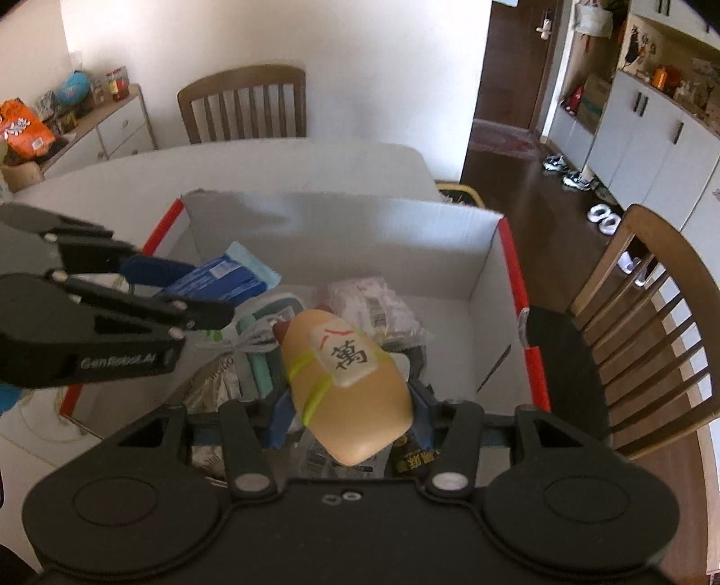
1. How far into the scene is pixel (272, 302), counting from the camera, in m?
about 0.265 m
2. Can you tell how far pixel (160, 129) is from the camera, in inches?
about 42.0 in
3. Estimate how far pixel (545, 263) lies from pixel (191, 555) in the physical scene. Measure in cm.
about 171.0 cm
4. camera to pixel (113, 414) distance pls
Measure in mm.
about 180 mm
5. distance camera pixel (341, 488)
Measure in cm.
about 5.3 cm
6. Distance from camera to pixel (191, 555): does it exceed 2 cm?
yes
